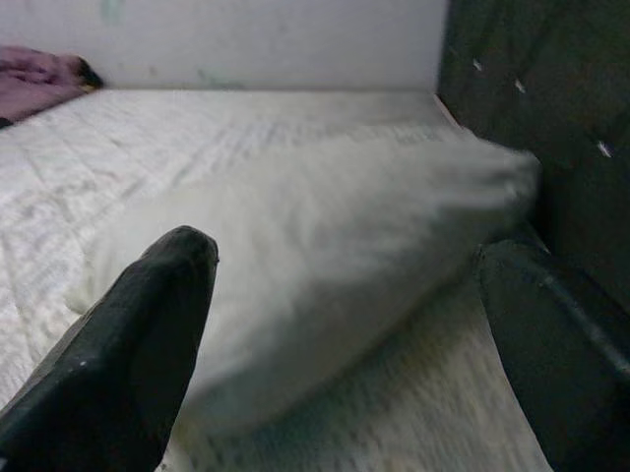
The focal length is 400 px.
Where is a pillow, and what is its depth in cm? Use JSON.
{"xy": [336, 231], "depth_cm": 37.9}
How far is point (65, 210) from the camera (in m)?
0.727
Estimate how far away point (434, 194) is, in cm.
45.8
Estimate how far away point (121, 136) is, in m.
1.062
